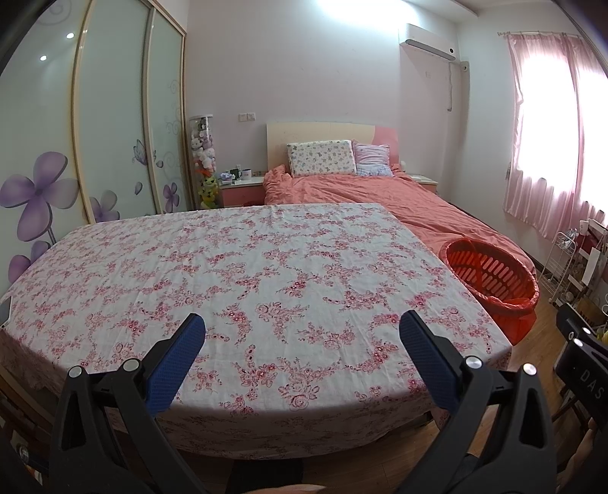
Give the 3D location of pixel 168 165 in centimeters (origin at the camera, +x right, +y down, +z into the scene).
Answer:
(-119.2, -73.6, 174.5)

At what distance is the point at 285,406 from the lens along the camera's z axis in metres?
0.19

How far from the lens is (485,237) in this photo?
42.37 inches

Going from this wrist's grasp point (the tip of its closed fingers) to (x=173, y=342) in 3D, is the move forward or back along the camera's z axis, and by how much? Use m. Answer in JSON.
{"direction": "back", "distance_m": 0.049}

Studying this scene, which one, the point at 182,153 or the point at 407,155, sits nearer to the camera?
the point at 182,153

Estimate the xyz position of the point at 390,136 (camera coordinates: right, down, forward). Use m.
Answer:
(1.012, -1.288, 2.362)

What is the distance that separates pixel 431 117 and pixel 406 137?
20.70 inches

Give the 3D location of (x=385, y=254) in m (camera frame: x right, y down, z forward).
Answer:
(0.162, 0.011, 0.442)

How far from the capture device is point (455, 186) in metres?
2.79

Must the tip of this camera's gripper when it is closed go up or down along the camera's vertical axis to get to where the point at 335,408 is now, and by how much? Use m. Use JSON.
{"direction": "down", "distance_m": 0.122}

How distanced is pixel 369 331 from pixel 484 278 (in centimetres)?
48.6

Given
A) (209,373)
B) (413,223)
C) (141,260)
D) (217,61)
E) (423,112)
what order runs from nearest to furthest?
(209,373), (141,260), (413,223), (217,61), (423,112)

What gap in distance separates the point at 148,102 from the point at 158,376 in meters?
1.91

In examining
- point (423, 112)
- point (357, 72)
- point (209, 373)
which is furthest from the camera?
point (423, 112)

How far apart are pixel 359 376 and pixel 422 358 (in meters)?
0.16

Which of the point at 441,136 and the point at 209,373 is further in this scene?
the point at 441,136

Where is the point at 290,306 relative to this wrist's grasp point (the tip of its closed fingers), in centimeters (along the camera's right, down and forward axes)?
(-1.7, 4.5, 18.8)

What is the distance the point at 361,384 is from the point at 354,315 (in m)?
0.11

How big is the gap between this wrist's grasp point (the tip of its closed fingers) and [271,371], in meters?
0.14

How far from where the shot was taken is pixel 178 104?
1.80m

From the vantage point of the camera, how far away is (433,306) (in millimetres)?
307

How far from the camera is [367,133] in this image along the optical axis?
7.565 ft

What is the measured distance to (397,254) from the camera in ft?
1.44

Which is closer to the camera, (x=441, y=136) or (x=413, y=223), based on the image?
(x=413, y=223)

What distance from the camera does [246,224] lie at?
1.859ft

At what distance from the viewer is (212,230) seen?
536mm

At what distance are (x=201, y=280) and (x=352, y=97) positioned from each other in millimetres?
2593
